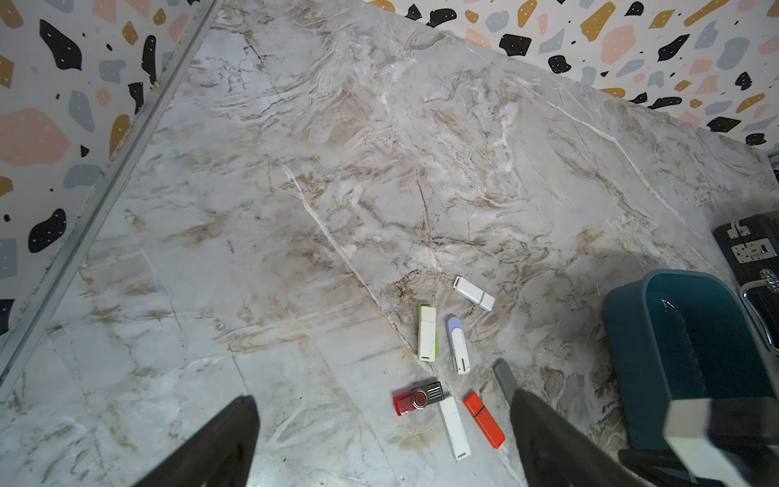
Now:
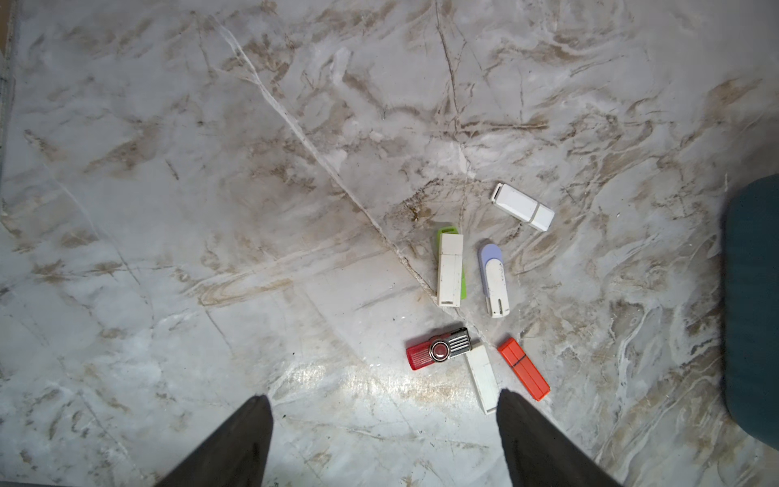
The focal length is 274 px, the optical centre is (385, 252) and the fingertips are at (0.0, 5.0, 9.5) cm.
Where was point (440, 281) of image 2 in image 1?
[420, 341]
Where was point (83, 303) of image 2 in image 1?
[126, 343]
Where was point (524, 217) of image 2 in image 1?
[476, 300]
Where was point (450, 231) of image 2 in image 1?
[427, 305]
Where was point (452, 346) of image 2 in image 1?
[429, 395]
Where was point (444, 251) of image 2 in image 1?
[423, 318]
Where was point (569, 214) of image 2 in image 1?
[505, 301]
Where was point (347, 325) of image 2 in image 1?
[347, 375]
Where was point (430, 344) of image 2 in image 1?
[412, 393]
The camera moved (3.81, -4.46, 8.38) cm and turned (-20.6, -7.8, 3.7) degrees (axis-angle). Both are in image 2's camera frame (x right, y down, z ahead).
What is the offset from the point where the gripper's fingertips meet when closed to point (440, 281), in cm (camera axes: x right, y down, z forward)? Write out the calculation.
Same point in image 1: (420, 341)
Lens distortion: small, but non-square pixels can throw off triangulation
Depth ≈ 22.1 cm
Right of the camera ≈ 4.5 cm
Down from the camera ≈ 2.2 cm
From the fingertips = (right, down, depth) - fingertips = (4.5, 2.2, 22.1) - (0.0, 5.0, 9.5) = (4.5, -2.8, 12.6) cm
Between the fingers? no
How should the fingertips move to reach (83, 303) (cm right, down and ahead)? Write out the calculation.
Same point in image 1: (126, 343)
Lens distortion: small
Without the rotation = (126, 343) rotated by (20.6, 7.8, -3.7) degrees = (203, 250)
Parallax in x = 203 - 83 = 120 px
Pixels from centre = 203 - 385 = -182 px
Depth = (focal length * move right - pixels from centre * move ahead) / parallax = (274 * 3.81 - (-182) * 8.38) / 120 = (1043.94 - (-1525.16)) / 120 = 2569.1 / 120 = 21.4 cm
Right of the camera ≈ -23.7 cm
Down from the camera ≈ 3.7 cm
From the fingertips = (right, down, depth) - fingertips = (-23.7, 3.7, 21.4) - (0.0, 5.0, 9.5) = (-23.7, -1.3, 11.9) cm
Between the fingers? no
